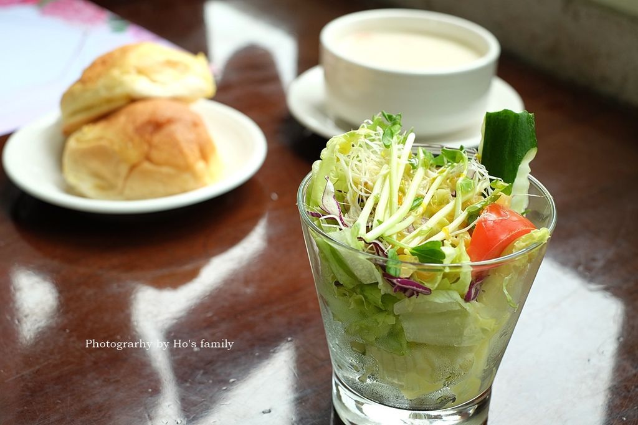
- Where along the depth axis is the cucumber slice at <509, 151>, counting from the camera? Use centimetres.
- around 40 centimetres
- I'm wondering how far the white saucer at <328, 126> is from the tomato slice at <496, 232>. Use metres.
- around 0.27 metres
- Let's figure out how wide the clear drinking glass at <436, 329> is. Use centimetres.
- around 10 centimetres
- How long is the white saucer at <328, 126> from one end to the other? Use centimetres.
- around 14 centimetres
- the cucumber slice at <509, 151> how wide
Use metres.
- around 0.02 metres
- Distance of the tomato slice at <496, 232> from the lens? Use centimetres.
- around 36 centimetres
